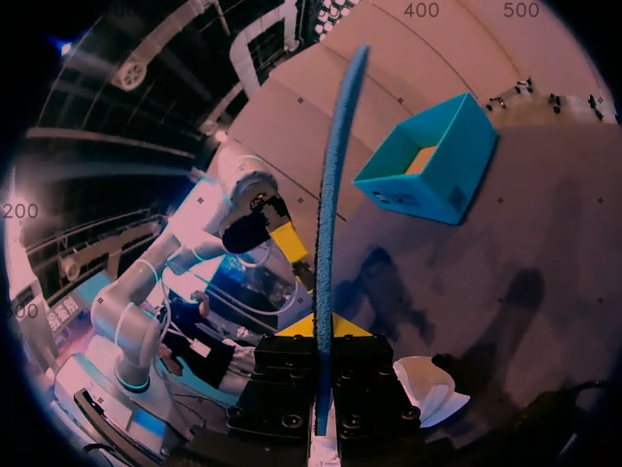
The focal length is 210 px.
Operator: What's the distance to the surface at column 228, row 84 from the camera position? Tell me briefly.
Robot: Estimated at 12.8 feet.
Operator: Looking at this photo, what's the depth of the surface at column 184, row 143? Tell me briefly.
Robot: 14.2 feet.
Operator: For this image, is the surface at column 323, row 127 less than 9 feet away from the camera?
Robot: Yes
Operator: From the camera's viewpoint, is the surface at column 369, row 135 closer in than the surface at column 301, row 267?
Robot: No
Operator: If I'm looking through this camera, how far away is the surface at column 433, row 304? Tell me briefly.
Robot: It's about 1.0 feet away.
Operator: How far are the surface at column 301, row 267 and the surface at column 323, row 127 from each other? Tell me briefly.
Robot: 5.4 feet
